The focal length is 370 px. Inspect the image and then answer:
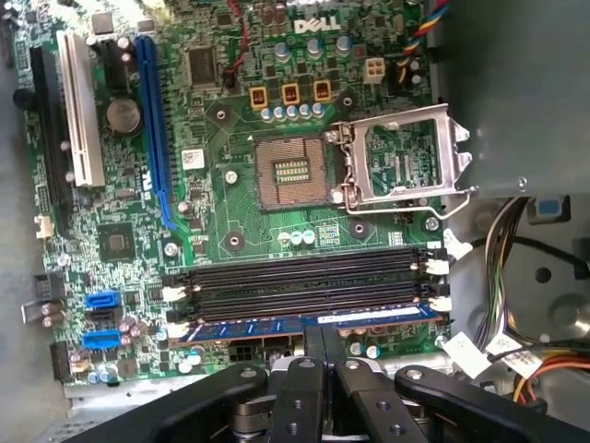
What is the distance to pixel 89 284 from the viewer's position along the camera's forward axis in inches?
8.76

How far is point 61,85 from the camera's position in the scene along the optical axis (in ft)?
0.702

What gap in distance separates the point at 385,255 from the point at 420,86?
0.331ft

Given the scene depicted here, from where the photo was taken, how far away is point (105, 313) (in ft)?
0.723

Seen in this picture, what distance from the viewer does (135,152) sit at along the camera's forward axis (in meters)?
0.218

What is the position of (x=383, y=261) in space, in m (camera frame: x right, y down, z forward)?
(0.052, 0.021, 0.215)

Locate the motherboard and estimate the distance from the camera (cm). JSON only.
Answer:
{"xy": [231, 212], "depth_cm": 21.9}

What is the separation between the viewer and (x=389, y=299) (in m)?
0.215

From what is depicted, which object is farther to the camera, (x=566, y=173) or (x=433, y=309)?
(x=433, y=309)

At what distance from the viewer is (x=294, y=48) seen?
213 millimetres

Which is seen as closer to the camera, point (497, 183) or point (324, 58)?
point (497, 183)

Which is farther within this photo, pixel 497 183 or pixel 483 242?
pixel 483 242

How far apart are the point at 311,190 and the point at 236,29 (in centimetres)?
10.5

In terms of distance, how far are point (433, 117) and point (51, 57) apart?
22.2cm

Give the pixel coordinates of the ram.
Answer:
[304, 327]

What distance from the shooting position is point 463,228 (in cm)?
22.6

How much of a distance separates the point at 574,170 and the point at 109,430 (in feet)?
0.503

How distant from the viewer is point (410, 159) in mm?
215

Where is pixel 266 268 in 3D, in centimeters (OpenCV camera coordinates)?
(-1.7, 2.5, 21.5)
